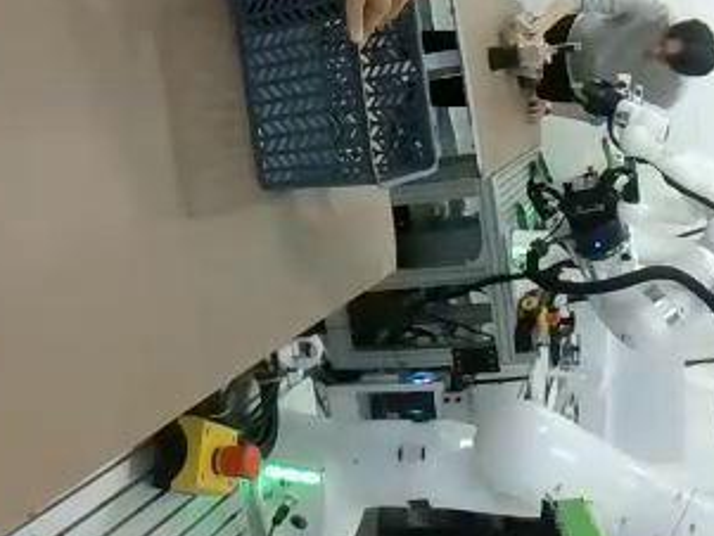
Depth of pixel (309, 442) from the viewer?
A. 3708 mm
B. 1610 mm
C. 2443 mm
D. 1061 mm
D.
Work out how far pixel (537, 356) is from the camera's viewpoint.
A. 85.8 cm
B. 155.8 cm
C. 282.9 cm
C.
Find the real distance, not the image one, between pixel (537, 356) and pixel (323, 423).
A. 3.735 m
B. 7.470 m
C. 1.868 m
C.
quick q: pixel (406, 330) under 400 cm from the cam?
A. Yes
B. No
A.
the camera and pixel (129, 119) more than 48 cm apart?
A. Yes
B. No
A.
